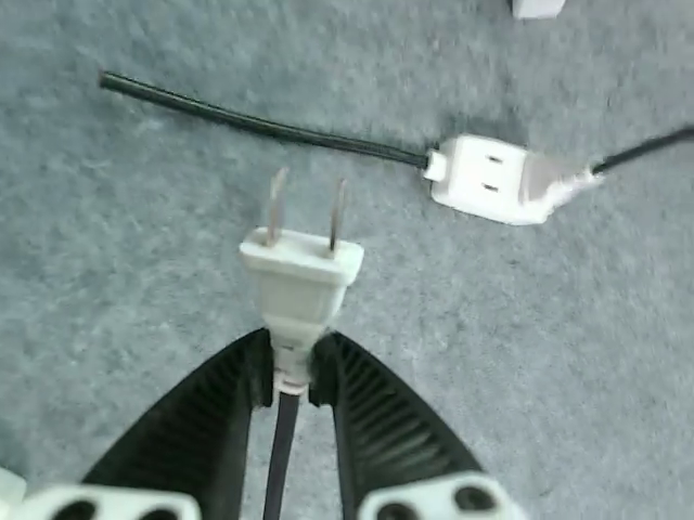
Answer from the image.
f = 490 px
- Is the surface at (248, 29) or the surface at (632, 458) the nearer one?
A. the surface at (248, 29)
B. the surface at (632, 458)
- A
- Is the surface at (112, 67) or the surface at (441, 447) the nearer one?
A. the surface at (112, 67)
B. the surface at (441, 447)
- B
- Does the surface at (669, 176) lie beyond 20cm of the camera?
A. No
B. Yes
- B
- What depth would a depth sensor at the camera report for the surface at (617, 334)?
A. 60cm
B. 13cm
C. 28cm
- C
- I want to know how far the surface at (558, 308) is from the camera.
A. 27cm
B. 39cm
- A
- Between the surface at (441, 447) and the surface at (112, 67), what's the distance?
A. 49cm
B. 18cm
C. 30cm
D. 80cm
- B
